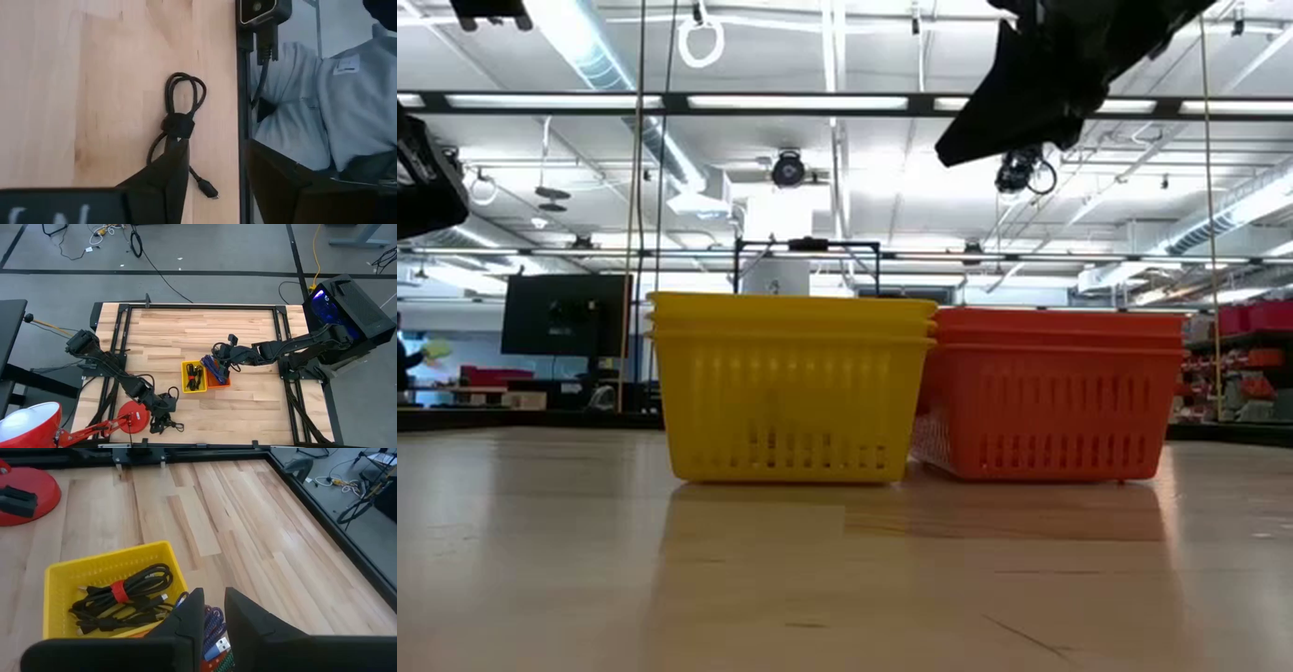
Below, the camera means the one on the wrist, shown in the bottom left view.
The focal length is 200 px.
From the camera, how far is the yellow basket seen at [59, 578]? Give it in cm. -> Roughly 24.3 cm.
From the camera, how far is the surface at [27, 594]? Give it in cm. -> Roughly 28.8 cm.
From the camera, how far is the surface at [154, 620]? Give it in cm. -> Roughly 25.1 cm.
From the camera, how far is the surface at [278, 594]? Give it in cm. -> Roughly 33.4 cm.
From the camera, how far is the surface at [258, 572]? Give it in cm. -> Roughly 35.5 cm.
